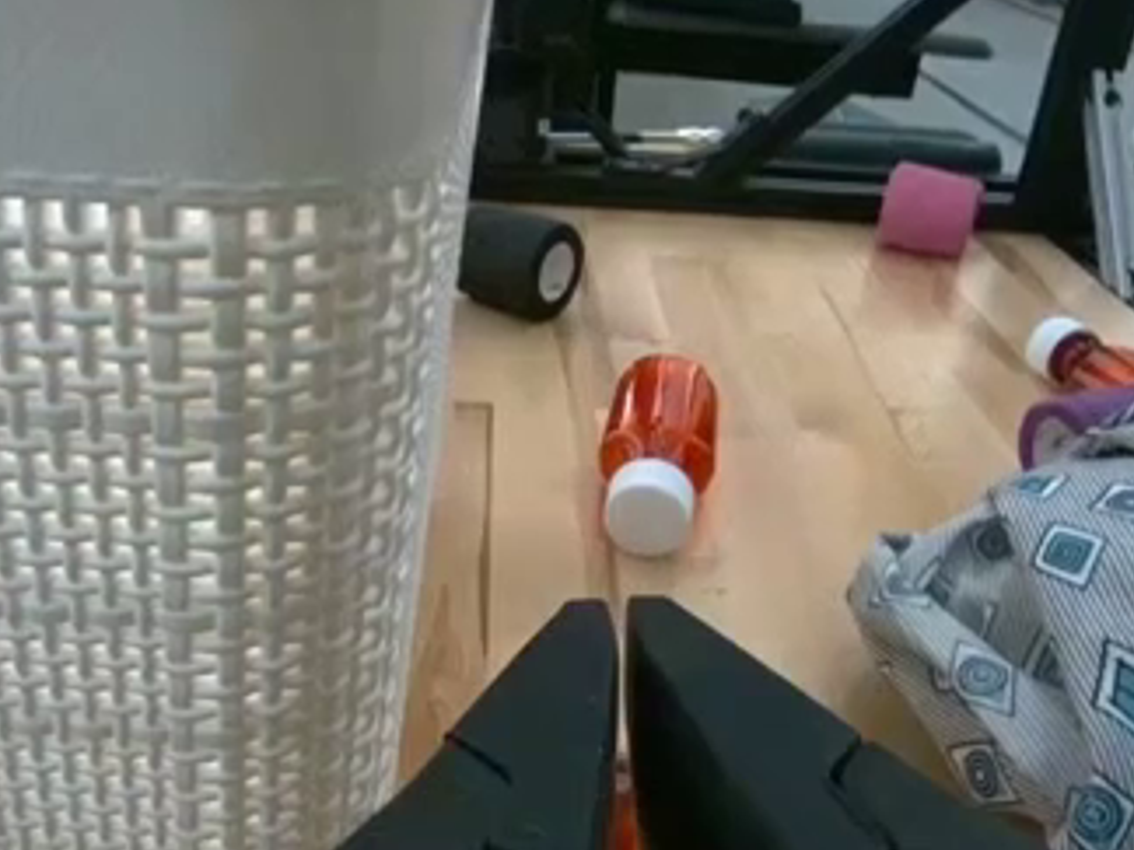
the red bottle near (656, 459) width estimate (meters): 0.040
depth at the red bottle near (656, 459) (meters): 0.389
